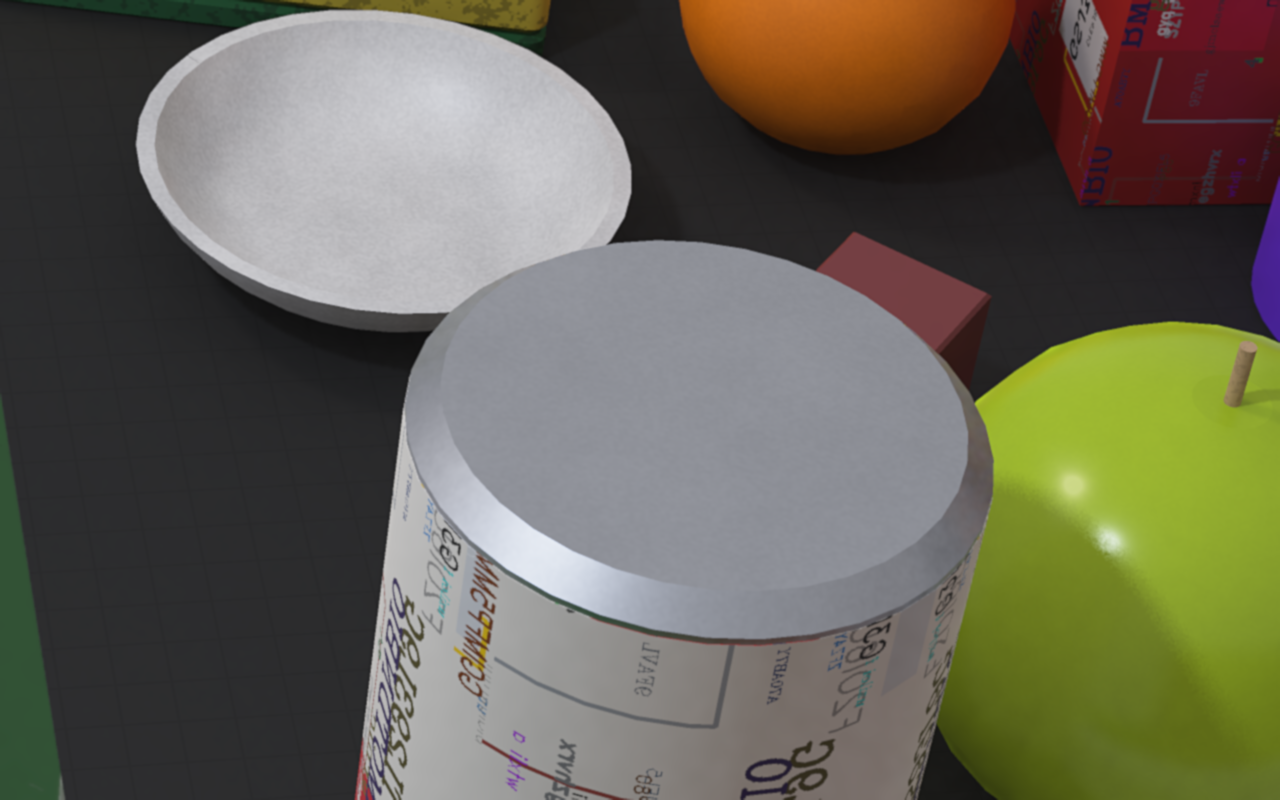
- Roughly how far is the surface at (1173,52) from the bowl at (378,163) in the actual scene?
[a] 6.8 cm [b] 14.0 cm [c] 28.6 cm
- [b] 14.0 cm
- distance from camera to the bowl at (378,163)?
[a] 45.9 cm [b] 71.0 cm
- [b] 71.0 cm
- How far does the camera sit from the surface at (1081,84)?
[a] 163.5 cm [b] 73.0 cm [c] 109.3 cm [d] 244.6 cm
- [b] 73.0 cm
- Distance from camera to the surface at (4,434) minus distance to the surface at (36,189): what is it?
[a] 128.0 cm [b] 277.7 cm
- [a] 128.0 cm
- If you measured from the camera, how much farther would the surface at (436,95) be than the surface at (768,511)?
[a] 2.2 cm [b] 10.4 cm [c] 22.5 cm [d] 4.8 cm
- [c] 22.5 cm
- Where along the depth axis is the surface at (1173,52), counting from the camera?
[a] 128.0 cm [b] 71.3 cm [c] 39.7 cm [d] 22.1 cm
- [b] 71.3 cm
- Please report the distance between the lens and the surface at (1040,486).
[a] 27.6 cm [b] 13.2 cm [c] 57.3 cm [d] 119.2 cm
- [c] 57.3 cm
